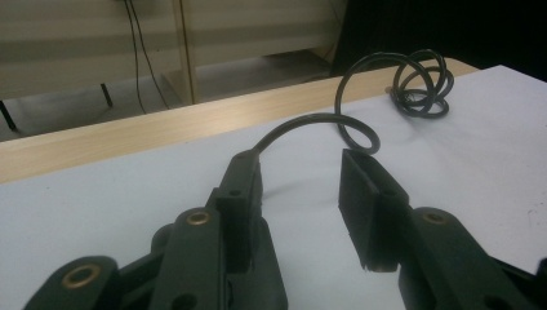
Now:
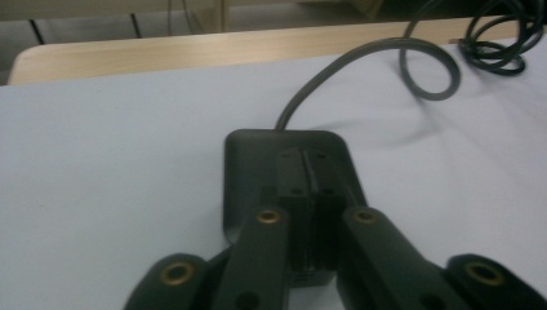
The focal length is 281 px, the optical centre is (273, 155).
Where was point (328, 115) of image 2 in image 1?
[272, 181]
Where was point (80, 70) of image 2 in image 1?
[35, 164]
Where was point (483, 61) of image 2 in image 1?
[411, 108]
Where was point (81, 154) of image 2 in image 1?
[28, 256]
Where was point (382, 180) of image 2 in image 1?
[324, 239]
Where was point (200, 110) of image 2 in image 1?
[150, 193]
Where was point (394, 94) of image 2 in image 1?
[333, 151]
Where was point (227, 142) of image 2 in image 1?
[157, 239]
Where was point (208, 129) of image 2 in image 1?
[157, 212]
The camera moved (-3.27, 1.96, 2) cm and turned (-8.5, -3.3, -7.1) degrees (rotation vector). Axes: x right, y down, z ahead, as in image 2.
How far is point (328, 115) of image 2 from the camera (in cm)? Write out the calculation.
Same point in image 1: (272, 181)
Lens distortion: small
Without the rotation = (272, 181) rotated by (8.5, 3.3, 7.1) degrees = (288, 140)
Parallax in x = 288 - 328 = -40 px
Pixels from centre = 288 - 273 = 15 px
Depth = (focal length · move right - pixels from centre · move ahead) / parallax = (281 · (-3.27) - 15 · 2) / (-40) = (-918.87 - 30) / (-40) = -948.87 / (-40) = 23.7 cm
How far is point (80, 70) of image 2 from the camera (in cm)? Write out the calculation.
Same point in image 1: (35, 164)
Lens distortion: small
Without the rotation = (35, 164) rotated by (8.5, 3.3, 7.1) degrees = (62, 95)
Parallax in y = 95 - 70 = 25 px
Pixels from centre = 95 - 155 = -60 px
Depth = (focal length · move down - pixels from centre · move ahead) / parallax = (281 · 1.96 - (-60) · 2) / 25 = (550.76 - (-120)) / 25 = 670.76 / 25 = 26.8 cm
